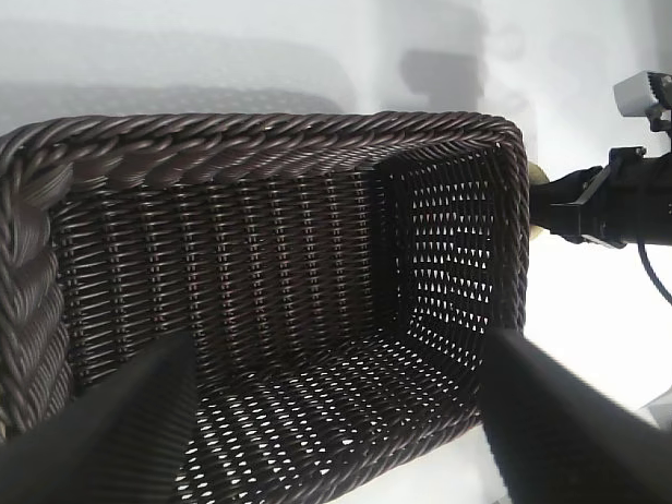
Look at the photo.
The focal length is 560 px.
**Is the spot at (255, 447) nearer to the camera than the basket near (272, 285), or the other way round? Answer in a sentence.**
From the camera's viewpoint, the closer of the basket near (272, 285) and the spot at (255, 447) is the spot at (255, 447).

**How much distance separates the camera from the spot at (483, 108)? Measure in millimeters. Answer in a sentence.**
The z-distance from the camera to the spot at (483, 108) is 405 mm.

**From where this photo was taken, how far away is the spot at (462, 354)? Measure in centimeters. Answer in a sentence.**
The camera is separated from the spot at (462, 354) by 32.7 cm.

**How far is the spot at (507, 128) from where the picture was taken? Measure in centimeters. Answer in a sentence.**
From the viewpoint of this photo, the spot at (507, 128) is 28.3 cm away.

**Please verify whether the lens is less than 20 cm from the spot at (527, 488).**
Yes.

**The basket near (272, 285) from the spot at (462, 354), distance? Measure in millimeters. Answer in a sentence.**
A string stretched from the basket near (272, 285) to the spot at (462, 354) would measure 116 mm.

